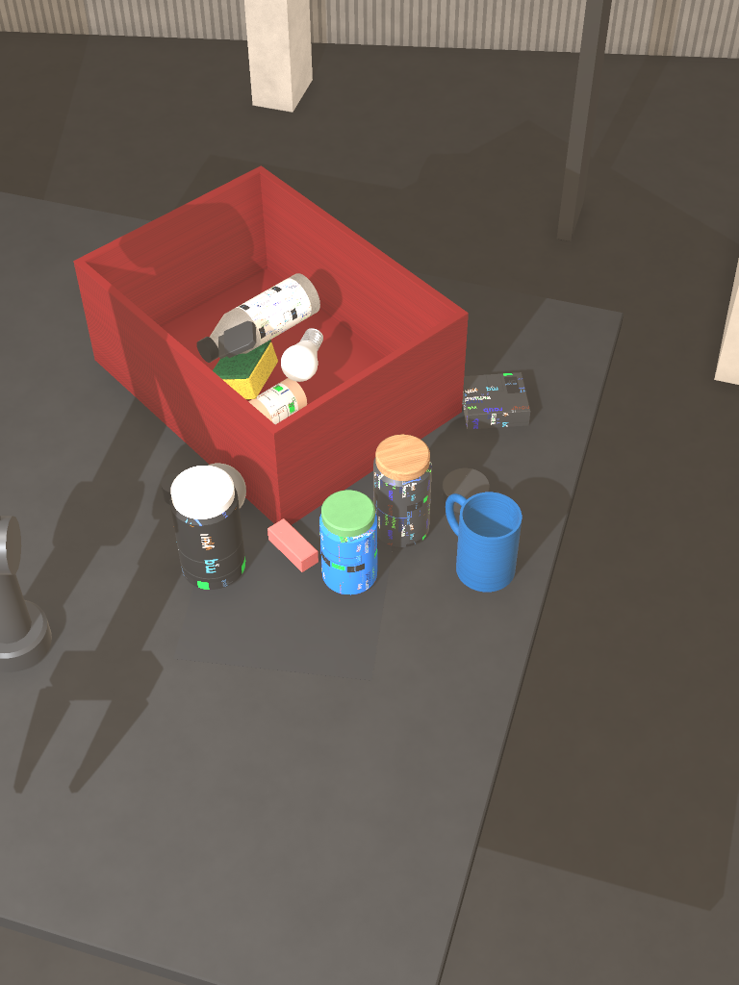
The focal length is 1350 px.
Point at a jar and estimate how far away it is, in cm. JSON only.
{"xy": [348, 542], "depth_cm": 148.0}
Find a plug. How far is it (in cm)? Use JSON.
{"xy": [237, 340], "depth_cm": 165.5}
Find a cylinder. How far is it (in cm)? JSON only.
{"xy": [464, 485], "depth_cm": 164.1}
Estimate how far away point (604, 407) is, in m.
2.886
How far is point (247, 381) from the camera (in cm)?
168.6
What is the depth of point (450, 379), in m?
1.685
